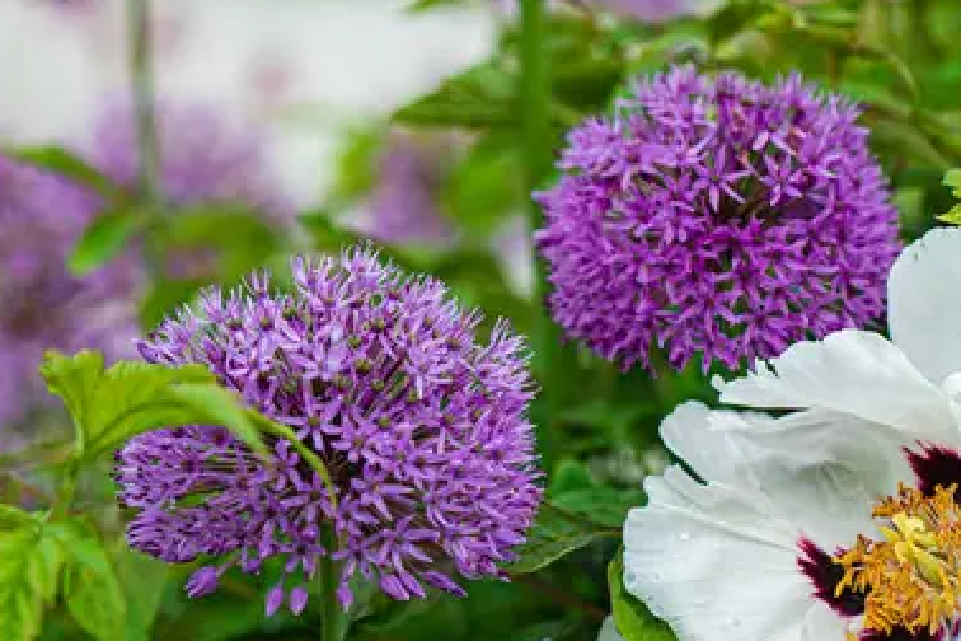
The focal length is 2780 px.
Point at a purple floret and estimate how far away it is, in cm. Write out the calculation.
Location: (367, 431)
Edge pixels: (123, 456), (530, 426)
Apparent size = sqrt((530 - 123)^2 + (456 - 426)^2) = 408 px
Real size ≈ 9.8 cm
Depth = focal length * real size / apparent size = 2780 * 9.8 / 408 = 66.8 cm
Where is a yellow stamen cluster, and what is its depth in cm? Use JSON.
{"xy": [921, 560], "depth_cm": 69.6}
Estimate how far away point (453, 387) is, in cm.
67.4
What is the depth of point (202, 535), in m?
0.663
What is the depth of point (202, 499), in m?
0.666
